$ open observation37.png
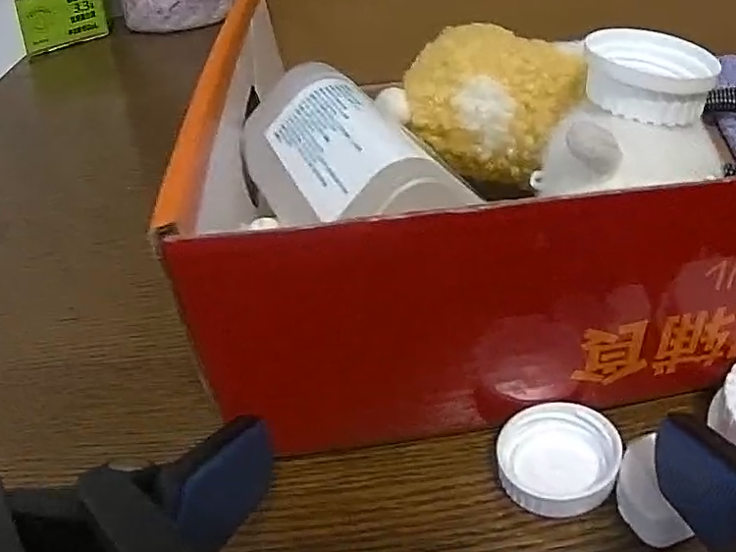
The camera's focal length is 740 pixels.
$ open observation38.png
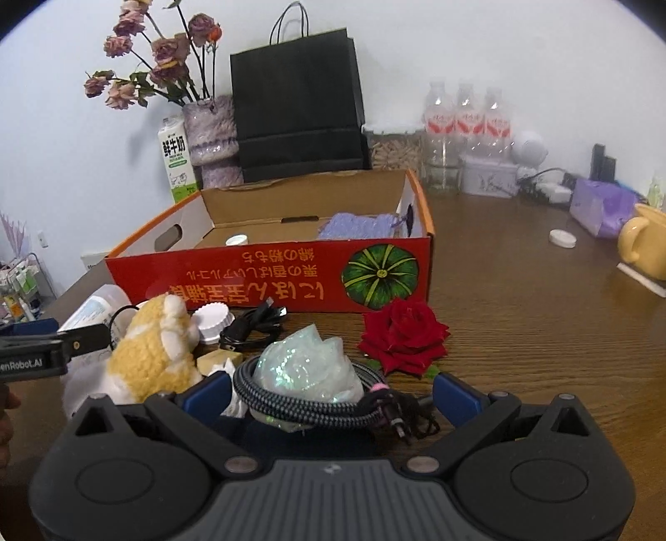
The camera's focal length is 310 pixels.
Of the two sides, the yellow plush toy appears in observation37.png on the right.
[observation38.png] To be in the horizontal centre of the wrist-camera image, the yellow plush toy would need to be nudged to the right.
